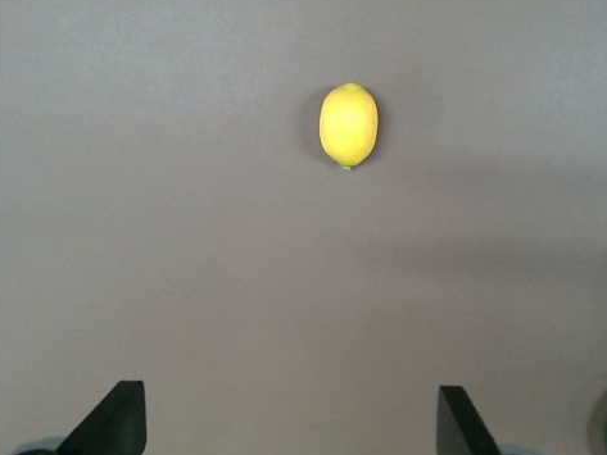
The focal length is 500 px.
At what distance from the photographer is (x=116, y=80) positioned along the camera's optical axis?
57.3cm

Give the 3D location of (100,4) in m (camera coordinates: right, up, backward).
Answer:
(-0.224, 0.248, -0.554)

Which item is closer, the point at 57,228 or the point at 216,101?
the point at 216,101

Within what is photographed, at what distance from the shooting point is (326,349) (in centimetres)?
63.8

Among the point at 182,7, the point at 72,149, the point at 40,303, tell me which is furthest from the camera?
the point at 40,303

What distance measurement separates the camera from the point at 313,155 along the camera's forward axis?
58.0cm

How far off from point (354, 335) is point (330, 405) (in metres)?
0.106

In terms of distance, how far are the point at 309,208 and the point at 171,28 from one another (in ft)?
0.837

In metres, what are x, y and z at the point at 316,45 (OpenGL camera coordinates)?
(0.015, 0.203, -0.550)

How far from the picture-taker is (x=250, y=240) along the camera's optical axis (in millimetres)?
610

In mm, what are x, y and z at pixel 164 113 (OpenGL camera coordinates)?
(-160, 132, -579)

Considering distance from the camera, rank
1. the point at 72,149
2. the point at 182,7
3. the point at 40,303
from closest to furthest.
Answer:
the point at 182,7
the point at 72,149
the point at 40,303

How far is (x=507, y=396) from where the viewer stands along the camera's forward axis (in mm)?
638

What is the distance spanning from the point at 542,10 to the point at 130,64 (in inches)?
18.15

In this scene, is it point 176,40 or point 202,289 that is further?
point 202,289

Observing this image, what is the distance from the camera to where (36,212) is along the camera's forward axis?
2.027 ft

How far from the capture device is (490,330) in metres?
0.618

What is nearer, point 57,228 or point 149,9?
point 149,9

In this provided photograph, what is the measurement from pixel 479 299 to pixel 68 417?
0.567 metres

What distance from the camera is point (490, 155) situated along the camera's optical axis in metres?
0.566

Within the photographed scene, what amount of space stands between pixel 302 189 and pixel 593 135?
1.119 ft

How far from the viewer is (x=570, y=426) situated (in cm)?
64.3

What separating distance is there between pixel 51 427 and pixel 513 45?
0.762 metres
